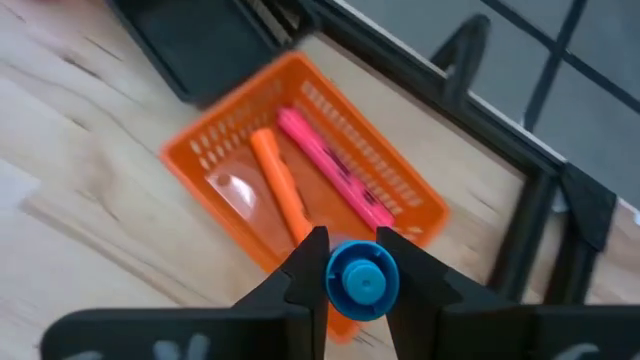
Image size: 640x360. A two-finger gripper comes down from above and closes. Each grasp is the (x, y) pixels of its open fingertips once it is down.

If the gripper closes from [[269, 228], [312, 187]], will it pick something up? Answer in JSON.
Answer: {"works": true}

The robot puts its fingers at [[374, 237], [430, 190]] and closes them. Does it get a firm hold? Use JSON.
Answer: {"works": false, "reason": "off_balance"}

